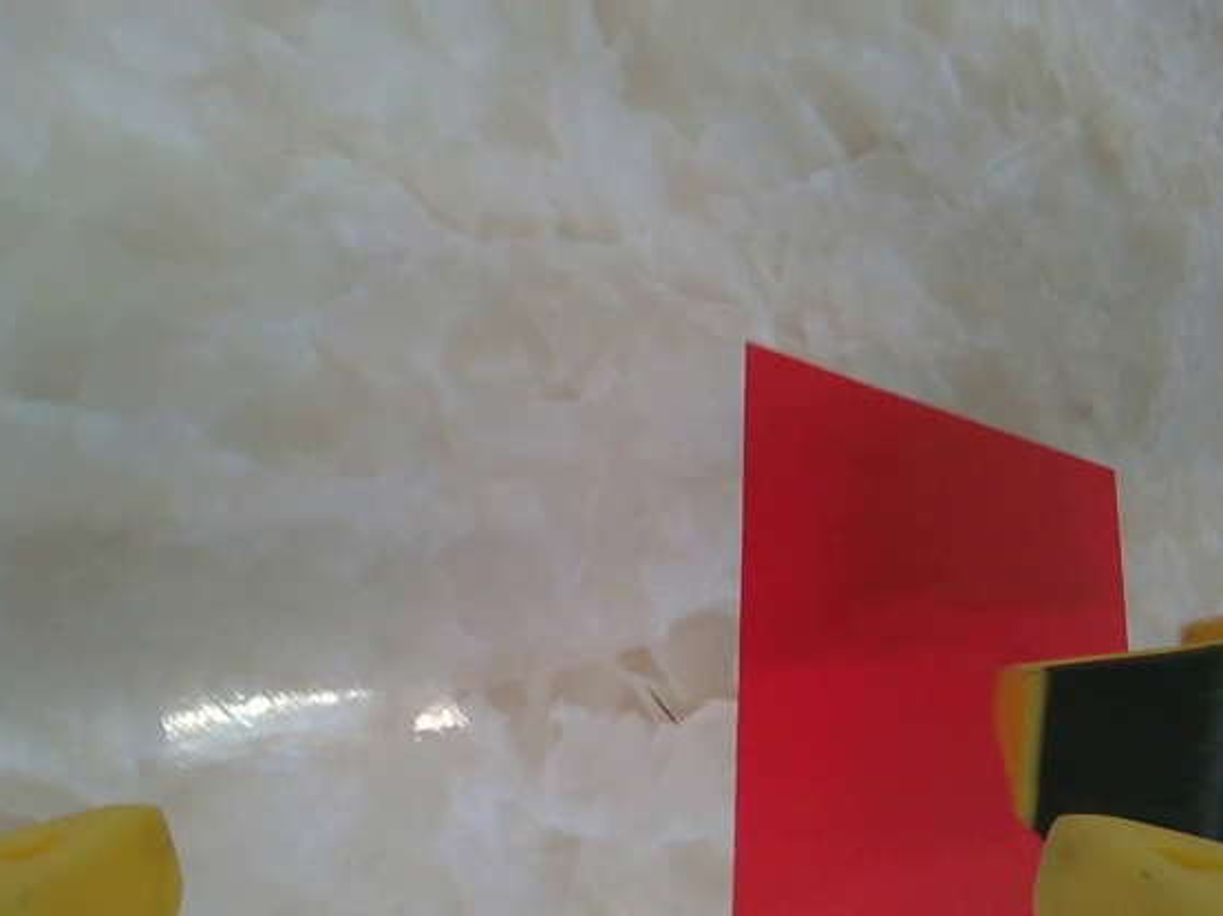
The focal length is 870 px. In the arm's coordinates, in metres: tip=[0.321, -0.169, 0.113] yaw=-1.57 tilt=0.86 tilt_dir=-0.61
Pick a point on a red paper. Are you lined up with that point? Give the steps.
Red paper: pixel (928, 550)
Going straight down, the gripper lands at: (335, 790)
Gap right in the picture ≈ 0.181 m
Gap up in the picture ≈ 0.069 m
Picture right, in the arm's axes = (cos(yaw), sin(yaw)) = (cos(-1.57), sin(-1.57)) = (0.001, -1.000)
Picture up, in the arm's axes = (-sin(yaw), cos(yaw)) = (1.000, 0.001)
Move = gap right * picture right + gap up * picture up = 0.181 * (0.001, -1.000) + 0.069 * (1.000, 0.001) = (0.069, -0.181) m
New position = tip + move = (0.321, -0.169) + (0.069, -0.181) = (0.390, -0.350) m
Distance to move = sqrt(0.069^2 + (-0.181)^2) = 0.194 m
Lined up (within 0.02 m)? 0.194 >= 0.02, so no
